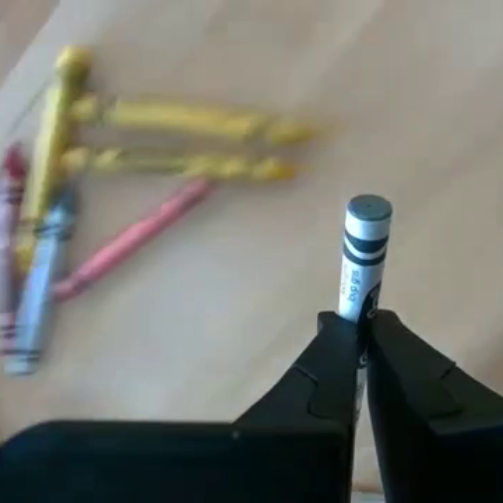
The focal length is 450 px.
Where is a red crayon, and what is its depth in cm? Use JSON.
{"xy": [132, 238], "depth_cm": 19.2}
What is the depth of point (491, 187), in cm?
19.6
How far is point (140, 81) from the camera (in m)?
0.174
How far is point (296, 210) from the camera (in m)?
0.194
